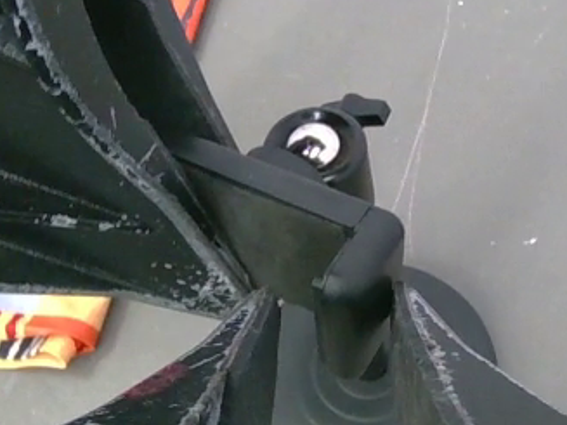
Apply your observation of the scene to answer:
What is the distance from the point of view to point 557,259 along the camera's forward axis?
0.325 metres

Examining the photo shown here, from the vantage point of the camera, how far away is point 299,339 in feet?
1.046

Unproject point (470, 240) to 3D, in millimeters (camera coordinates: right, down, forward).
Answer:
(96, 14, 341)

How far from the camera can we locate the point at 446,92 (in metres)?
0.394

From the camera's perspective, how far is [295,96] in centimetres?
41.6

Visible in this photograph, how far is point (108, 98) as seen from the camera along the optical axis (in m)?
0.123

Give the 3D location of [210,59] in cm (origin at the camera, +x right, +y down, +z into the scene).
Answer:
(-4.6, -9.9, 44.7)

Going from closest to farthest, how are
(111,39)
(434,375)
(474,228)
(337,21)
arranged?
(434,375)
(111,39)
(474,228)
(337,21)

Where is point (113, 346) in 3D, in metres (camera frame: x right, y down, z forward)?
(-0.085, 0.067, 0.353)

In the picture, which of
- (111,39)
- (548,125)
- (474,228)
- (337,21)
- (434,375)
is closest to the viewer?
(434,375)

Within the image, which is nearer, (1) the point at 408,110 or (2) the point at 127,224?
(2) the point at 127,224

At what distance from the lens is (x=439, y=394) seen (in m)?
0.089

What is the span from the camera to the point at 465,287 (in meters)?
0.328

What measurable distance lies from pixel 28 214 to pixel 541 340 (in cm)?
24.5

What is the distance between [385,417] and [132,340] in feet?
0.448

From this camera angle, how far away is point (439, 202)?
0.357 m

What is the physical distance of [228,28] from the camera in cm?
45.9

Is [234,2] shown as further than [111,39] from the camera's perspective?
Yes

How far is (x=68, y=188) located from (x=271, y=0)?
35.5 cm

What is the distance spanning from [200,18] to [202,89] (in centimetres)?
31.9

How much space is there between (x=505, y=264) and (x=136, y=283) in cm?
22.1

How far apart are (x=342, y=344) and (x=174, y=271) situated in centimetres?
4.5
